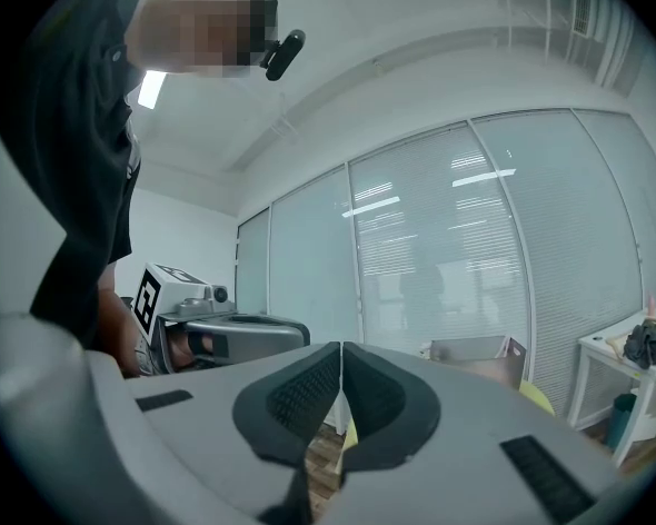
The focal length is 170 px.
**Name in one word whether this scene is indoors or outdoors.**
Indoors

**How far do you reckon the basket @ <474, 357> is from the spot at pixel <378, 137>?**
Just about 1.66 m.

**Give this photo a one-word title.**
Gripper

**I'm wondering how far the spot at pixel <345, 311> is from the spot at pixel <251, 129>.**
It's about 2.59 m.

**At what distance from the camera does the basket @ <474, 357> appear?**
Estimated at 0.53 m.

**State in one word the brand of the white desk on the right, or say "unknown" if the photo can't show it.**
Unknown

